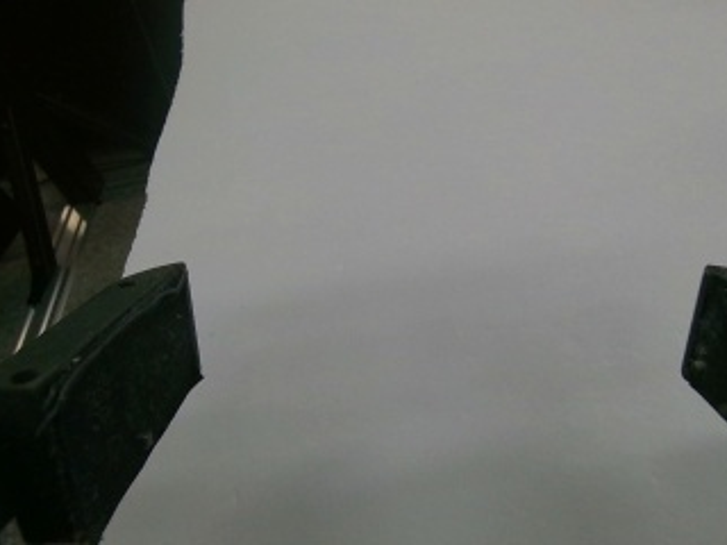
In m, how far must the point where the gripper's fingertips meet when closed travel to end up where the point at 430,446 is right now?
0.051

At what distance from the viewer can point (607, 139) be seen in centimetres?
19.9

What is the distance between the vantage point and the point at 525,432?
13.1 cm

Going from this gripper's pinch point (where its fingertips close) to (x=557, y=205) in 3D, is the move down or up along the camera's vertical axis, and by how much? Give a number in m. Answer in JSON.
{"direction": "up", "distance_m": 0.027}

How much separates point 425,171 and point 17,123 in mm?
726

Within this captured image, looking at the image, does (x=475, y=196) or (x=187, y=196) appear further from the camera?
(x=187, y=196)

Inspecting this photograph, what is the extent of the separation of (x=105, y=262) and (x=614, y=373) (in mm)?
724

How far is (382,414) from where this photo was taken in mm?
142

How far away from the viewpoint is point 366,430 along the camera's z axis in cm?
14.0

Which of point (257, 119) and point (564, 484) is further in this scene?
point (257, 119)

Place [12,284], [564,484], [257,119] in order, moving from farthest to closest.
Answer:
[12,284] → [257,119] → [564,484]

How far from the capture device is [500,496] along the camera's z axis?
0.123m

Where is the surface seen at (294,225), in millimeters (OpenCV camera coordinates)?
(-27, -18, 197)

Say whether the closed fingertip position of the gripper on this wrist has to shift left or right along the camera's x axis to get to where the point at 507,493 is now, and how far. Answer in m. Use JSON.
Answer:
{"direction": "right", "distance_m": 0.021}

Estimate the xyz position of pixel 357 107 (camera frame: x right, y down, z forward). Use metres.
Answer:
(-0.002, -0.080, 0.241)

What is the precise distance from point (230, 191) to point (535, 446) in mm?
157

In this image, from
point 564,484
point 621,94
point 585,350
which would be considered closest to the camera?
point 564,484

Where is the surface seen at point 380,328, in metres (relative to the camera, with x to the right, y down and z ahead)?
(0.006, 0.018, 0.161)

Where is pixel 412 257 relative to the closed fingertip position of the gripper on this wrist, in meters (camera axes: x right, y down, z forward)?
(0.002, -0.007, 0.066)

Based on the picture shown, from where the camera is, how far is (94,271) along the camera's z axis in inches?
27.69

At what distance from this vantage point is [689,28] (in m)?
0.242

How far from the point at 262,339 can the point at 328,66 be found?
6.76 inches

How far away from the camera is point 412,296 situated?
0.166 meters

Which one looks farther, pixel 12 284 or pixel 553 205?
pixel 12 284

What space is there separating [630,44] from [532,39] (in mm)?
49

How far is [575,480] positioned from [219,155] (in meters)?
0.198

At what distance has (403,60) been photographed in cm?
26.4
